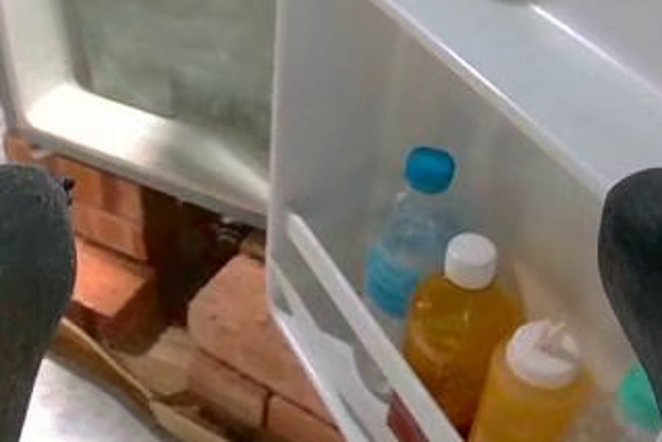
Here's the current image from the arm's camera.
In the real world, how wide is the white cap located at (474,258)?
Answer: 0.031 m
